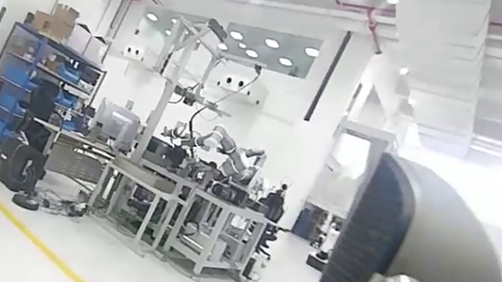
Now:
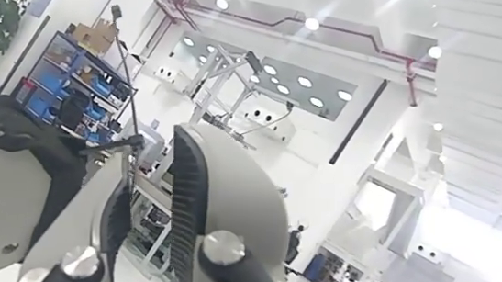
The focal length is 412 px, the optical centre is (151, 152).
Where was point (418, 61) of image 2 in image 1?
[378, 8]
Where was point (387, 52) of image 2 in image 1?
[348, 4]
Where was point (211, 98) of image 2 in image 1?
[180, 71]
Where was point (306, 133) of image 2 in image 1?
[278, 94]
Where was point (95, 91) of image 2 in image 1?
[64, 78]
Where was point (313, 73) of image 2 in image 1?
[278, 33]
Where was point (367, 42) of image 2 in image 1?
out of view
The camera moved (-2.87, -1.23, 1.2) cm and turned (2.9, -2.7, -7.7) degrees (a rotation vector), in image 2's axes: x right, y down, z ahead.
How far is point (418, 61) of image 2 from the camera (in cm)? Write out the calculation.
Match in image 1: (378, 8)
Lens distortion: small
Without the rotation = (378, 8) rotated by (-2.9, 2.7, 7.7) degrees = (417, 60)
Parallax in x = 417 - 418 = -1 px, too small to triangulate
Estimated depth ~ 1210.1 cm
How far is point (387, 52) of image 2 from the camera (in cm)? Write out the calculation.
Match in image 1: (348, 4)
Lens distortion: small
Without the rotation = (348, 4) rotated by (-2.9, 2.7, 7.7) degrees = (386, 53)
Parallax in x = 386 - 387 = -1 px, too small to triangulate
Estimated depth ~ 1226.7 cm
